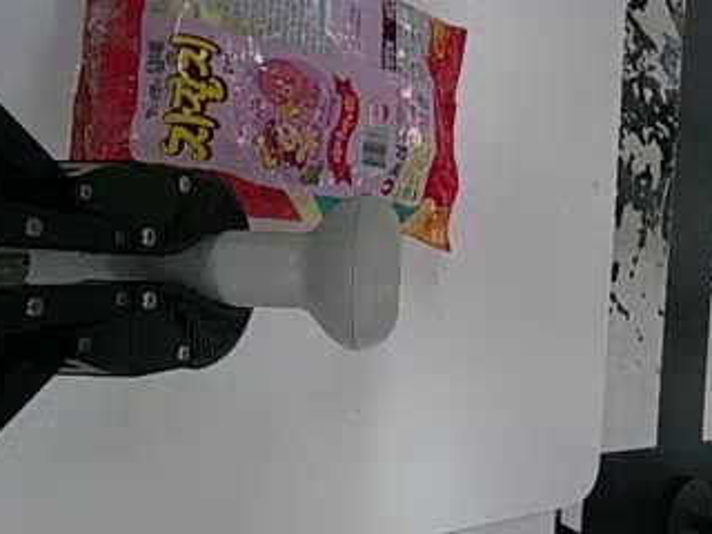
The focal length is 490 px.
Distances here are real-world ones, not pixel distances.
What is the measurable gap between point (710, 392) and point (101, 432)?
2331mm

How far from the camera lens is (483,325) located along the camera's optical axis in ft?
1.34

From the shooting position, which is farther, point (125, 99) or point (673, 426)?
point (673, 426)

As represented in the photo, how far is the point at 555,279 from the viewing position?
17.59 inches

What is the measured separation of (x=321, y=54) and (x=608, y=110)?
342 mm

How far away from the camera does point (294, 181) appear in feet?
0.95

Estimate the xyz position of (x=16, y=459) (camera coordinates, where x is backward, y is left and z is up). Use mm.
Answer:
(-271, 179, -102)

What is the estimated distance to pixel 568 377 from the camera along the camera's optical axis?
1.489ft

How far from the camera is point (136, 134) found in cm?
26.3

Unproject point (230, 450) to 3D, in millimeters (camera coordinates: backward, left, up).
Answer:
(-318, 80, -118)

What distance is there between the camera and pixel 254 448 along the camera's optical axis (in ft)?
1.06

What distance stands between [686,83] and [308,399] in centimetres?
218.8

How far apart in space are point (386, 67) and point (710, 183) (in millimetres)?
2183

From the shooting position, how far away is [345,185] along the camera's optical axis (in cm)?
30.0

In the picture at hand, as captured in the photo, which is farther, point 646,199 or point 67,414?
point 646,199

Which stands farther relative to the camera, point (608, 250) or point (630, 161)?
point (630, 161)

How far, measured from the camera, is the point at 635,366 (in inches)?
65.79

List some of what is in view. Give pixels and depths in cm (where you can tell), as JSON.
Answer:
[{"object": "snack bag", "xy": [283, 101], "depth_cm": 28.6}, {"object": "scanner", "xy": [354, 272]}]
